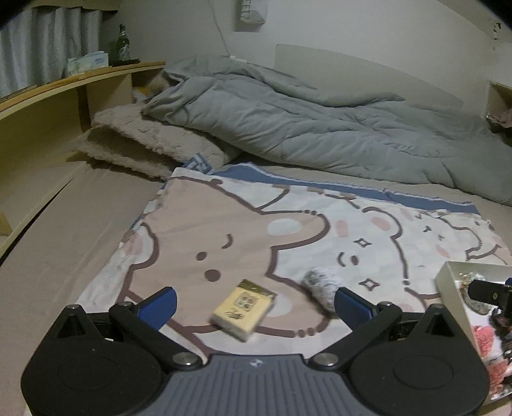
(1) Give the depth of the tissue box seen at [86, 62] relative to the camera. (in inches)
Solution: 21.2in
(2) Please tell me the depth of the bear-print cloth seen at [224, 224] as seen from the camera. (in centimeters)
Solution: 44.7cm
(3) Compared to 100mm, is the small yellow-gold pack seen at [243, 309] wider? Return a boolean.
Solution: false
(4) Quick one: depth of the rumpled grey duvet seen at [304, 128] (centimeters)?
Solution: 65.8cm
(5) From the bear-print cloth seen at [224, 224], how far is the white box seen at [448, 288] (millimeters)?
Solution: 430mm
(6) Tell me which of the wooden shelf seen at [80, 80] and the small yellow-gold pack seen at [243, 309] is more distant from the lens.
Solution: the wooden shelf
